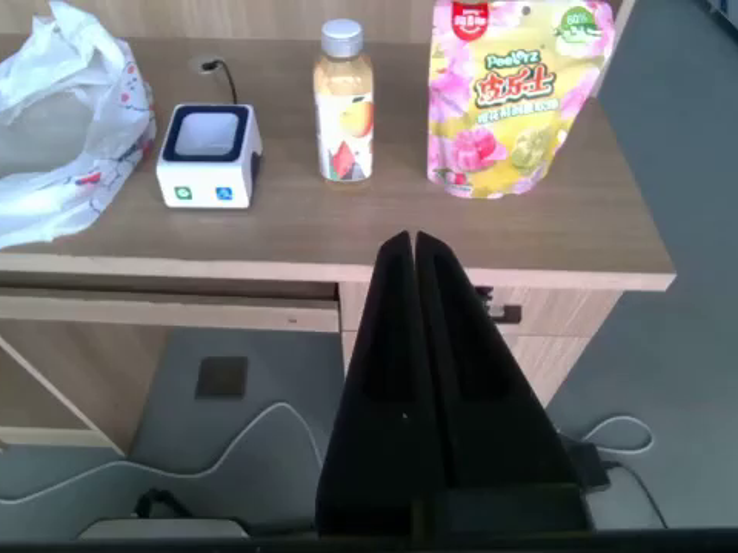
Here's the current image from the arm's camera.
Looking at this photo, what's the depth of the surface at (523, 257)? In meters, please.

~0.541 m

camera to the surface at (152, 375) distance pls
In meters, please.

~1.157 m

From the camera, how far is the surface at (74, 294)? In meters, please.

~0.616 m

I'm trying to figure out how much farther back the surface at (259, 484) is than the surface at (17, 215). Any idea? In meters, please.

~0.514 m

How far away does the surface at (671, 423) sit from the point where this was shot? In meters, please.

~1.329 m

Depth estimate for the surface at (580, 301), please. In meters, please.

~0.600 m

